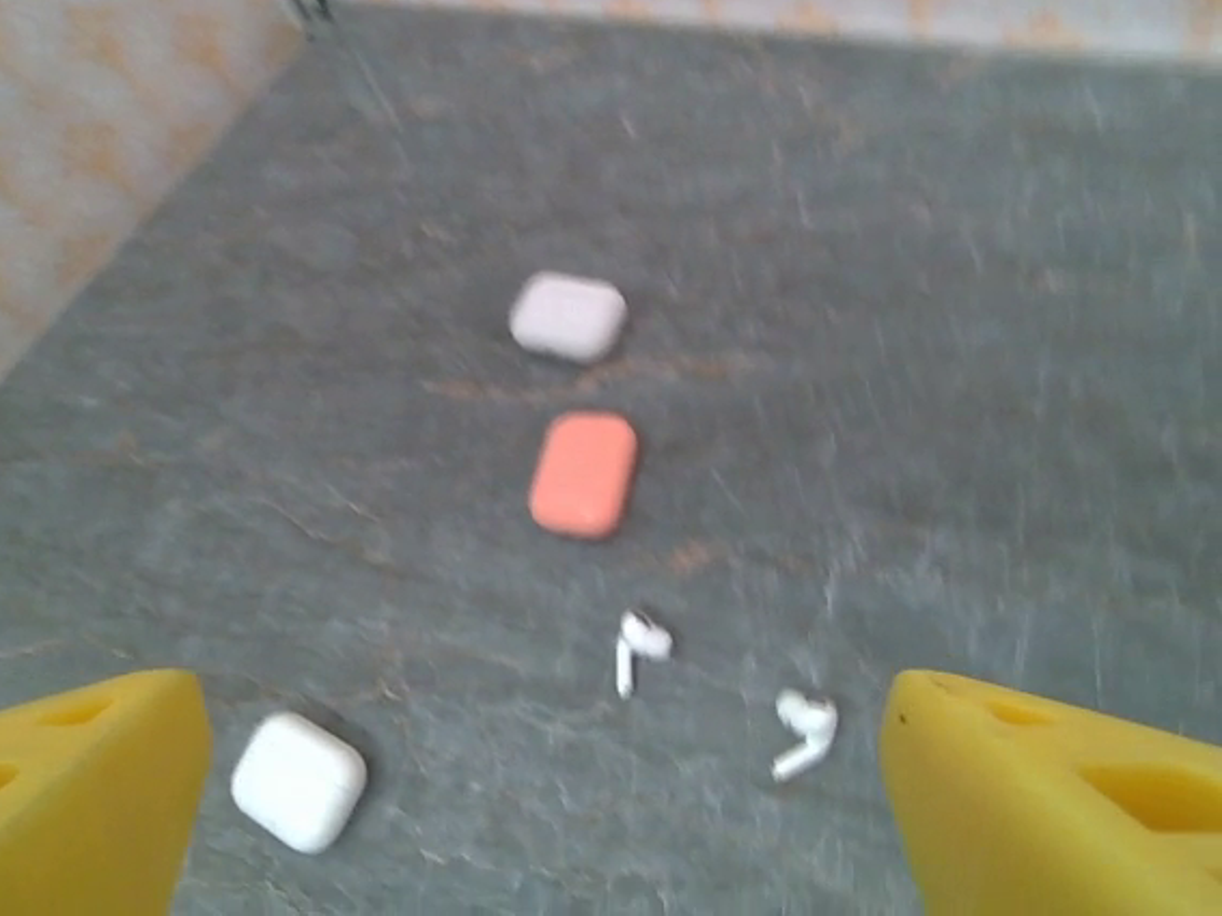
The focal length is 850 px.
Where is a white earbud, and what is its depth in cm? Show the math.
Position in the image: (813, 720)
Opposite edges: (803, 770), (808, 699)
Size in the image = √((808 - 803)² + (770 - 699)²) = 71 px
True size ≈ 2.6 cm
Distance = focal length × true size / size in the image = 850 × 2.6 / 71 = 31.1 cm
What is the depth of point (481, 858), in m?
0.331
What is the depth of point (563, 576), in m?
0.385
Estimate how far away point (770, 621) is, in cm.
34.3
